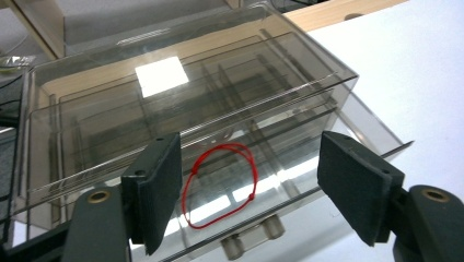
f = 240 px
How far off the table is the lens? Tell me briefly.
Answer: It's 0.227 metres up.
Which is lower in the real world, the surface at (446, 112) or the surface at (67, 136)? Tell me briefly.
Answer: The surface at (446, 112) is lower.
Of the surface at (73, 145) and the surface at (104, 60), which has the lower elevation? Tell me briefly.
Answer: The surface at (73, 145) is lower.
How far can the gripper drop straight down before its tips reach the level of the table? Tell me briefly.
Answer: The tips are 0.130 metres up.
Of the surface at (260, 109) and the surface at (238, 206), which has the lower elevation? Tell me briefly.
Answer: The surface at (238, 206) is lower.
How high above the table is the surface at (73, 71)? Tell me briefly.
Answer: Its height is 0.090 metres.
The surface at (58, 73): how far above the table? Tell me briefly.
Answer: It's 0.089 metres up.
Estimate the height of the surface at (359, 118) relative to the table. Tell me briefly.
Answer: Its height is 0.086 metres.
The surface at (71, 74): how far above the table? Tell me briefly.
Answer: It's 0.085 metres up.
